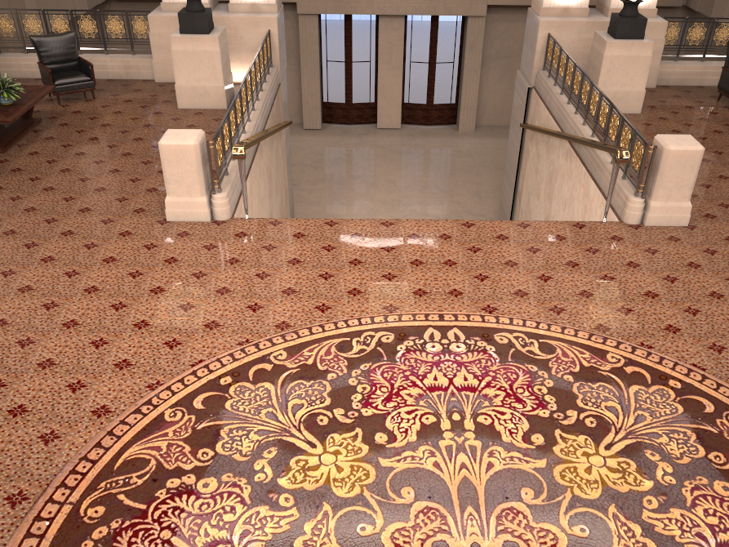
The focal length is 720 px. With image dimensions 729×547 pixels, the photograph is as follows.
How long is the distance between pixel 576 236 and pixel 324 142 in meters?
12.0

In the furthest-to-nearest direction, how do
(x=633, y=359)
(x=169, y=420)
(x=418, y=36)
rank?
(x=418, y=36)
(x=633, y=359)
(x=169, y=420)

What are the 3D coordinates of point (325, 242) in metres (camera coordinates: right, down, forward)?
(-0.38, -0.30, 7.08)

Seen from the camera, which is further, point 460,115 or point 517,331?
point 460,115

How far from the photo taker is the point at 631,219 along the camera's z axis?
24.5ft

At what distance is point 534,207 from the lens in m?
11.4

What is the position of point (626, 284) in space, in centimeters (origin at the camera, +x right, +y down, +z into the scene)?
(233, 10, 641)

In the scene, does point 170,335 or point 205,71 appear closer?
point 170,335

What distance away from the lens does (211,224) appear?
7411 millimetres

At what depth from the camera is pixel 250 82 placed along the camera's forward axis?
954 cm

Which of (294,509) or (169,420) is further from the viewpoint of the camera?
(169,420)

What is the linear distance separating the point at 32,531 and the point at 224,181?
449 cm

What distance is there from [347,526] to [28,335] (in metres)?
3.18

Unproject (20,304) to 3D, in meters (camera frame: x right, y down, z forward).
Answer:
(-2.86, 0.27, 6.04)

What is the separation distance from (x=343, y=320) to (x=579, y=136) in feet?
14.3

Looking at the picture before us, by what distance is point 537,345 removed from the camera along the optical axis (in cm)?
558

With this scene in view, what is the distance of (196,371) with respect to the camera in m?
5.27

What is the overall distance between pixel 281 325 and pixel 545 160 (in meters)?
6.33

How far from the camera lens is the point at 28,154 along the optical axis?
906cm

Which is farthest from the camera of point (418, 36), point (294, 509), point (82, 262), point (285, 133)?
point (418, 36)

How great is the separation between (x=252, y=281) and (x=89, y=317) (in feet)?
4.56

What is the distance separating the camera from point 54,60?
1090cm

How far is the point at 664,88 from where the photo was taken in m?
11.8
